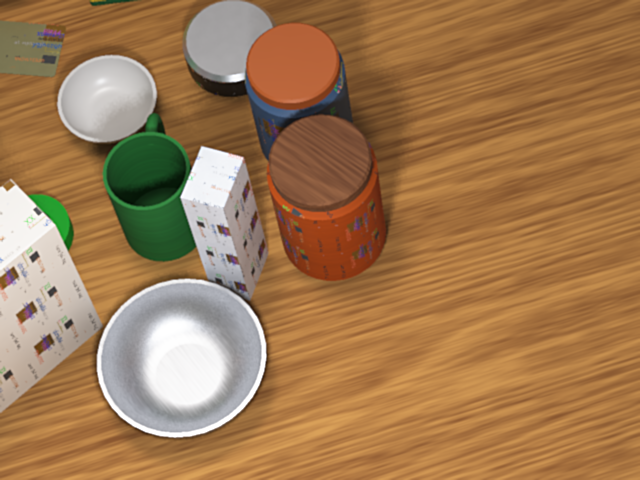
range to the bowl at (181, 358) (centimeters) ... 163
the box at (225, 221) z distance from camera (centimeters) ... 152
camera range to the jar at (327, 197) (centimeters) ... 153
